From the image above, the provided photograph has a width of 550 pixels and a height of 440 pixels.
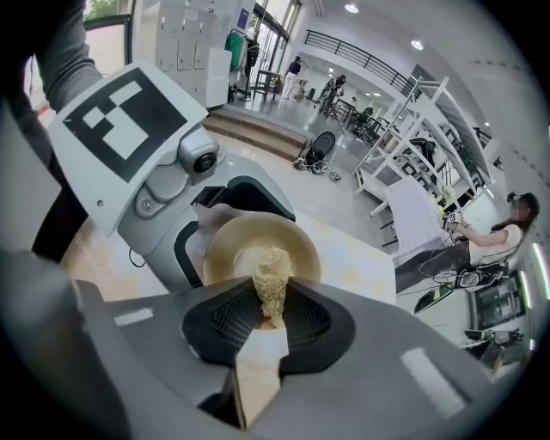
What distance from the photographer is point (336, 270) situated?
0.622ft

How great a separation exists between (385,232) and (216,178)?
7.100ft

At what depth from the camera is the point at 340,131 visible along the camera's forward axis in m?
2.647

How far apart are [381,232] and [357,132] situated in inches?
130.64

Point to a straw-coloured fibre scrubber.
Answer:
[272,291]

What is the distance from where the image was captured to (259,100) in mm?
2557

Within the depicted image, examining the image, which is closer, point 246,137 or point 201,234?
point 201,234

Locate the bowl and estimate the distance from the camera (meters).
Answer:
[230, 243], 0.138 meters

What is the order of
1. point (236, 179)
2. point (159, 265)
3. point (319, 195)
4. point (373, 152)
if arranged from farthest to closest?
1. point (373, 152)
2. point (319, 195)
3. point (236, 179)
4. point (159, 265)

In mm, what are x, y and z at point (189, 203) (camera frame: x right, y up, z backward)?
(-63, 8, -88)

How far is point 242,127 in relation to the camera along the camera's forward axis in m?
1.805

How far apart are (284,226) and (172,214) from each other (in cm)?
11.1

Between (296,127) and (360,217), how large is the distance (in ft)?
5.649

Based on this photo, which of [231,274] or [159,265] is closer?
[159,265]

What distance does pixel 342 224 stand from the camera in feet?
4.445

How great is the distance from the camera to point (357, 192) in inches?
68.15

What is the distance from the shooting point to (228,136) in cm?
175.3

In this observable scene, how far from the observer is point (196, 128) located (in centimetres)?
7.1

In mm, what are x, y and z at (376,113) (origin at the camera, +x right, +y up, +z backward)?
(4237, 4101, -3641)
